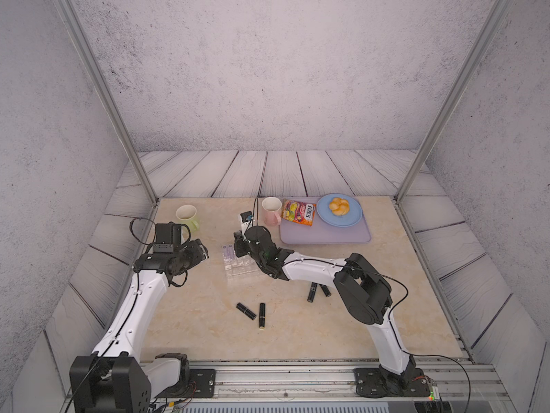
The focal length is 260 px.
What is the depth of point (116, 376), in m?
0.384
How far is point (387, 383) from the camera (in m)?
0.659
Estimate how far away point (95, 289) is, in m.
0.844
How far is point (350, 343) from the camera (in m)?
0.824
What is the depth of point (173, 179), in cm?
119.4
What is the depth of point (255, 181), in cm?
119.7
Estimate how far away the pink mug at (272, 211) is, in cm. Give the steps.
Actual size ≈ 12.5 cm
Opposite edges: (272, 196), (272, 226)
Size in pixels = 226 − 196 = 30 px
Depth = focal length × actual size / size in pixels = 260 × 12.5 / 30 = 108.3 cm
